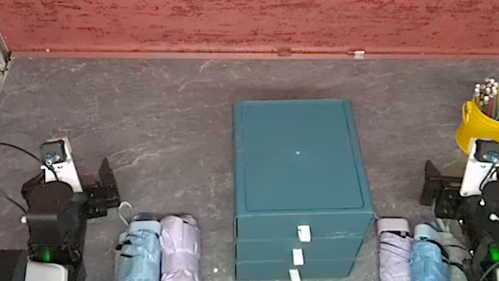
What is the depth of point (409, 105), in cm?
115.7
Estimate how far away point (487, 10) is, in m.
1.183
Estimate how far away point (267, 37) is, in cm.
124.2
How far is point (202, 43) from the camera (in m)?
1.250
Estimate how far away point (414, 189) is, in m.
1.032
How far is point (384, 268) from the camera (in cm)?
90.1
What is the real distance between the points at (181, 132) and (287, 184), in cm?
39.0
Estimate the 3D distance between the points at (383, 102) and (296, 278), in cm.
45.2
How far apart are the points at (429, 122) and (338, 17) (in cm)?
29.1
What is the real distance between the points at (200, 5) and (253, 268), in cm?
55.7
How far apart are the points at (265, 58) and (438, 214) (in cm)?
54.3
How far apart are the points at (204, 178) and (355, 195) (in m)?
0.356
